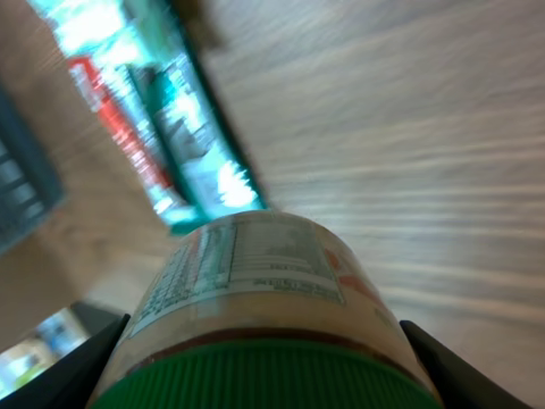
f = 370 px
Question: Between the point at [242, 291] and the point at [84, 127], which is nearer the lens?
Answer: The point at [242, 291]

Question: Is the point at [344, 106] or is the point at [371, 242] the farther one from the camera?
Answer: The point at [371, 242]

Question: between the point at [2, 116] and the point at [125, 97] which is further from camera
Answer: The point at [2, 116]

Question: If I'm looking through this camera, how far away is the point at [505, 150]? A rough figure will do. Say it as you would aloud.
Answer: Seven inches

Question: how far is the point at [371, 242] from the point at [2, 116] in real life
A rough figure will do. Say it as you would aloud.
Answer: Twenty inches

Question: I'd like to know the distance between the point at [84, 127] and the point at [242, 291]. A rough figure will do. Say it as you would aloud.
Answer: Sixteen inches

